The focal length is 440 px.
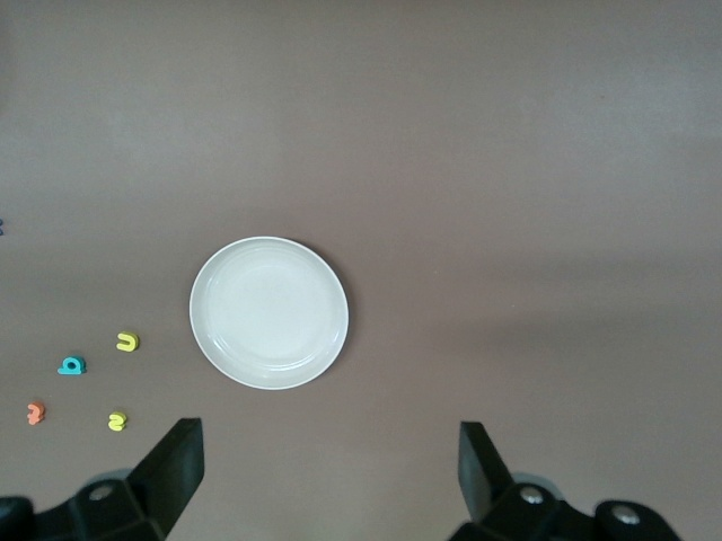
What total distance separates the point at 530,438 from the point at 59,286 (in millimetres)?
663

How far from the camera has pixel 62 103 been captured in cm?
52.0

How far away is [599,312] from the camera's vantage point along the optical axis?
0.55 m

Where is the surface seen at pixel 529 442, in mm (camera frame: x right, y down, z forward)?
(226, 232, 592)

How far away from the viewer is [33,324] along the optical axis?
1.912ft

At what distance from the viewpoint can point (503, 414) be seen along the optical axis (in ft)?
1.92

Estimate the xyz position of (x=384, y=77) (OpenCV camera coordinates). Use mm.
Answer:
(23, -226, 502)

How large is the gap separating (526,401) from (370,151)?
384 millimetres

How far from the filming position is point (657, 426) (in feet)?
1.90

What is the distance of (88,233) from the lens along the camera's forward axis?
1.817 ft

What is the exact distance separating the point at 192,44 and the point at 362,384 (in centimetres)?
46.7

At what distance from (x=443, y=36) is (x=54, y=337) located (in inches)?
24.75

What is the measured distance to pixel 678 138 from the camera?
1.656 ft

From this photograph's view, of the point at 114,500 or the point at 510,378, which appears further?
the point at 510,378

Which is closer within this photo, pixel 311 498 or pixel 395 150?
pixel 395 150

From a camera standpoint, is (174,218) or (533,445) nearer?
(174,218)

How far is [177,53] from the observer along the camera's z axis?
504 mm
